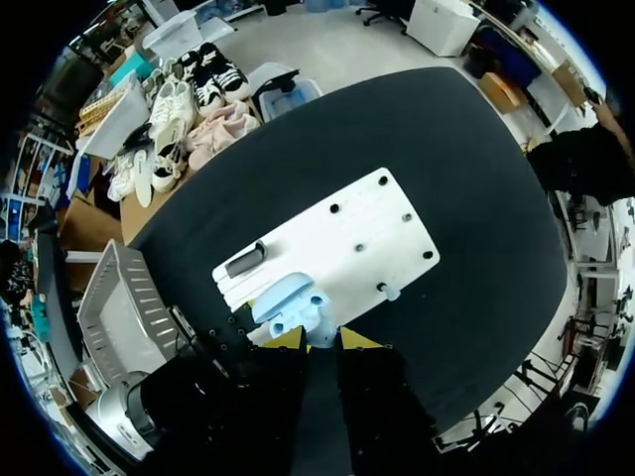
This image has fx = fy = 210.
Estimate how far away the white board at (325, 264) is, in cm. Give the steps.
True span ≈ 15.8 cm
Edges: (297, 216), (357, 317)
Span in the image = √((357 − 297)² + (317 − 216)²) = 117 px
Depth = focal length × true span ÷ span in the image = 210 × 15.8 ÷ 117 = 28.4 cm
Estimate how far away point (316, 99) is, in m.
0.30
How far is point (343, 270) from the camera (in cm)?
27.2
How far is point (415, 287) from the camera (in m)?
0.28
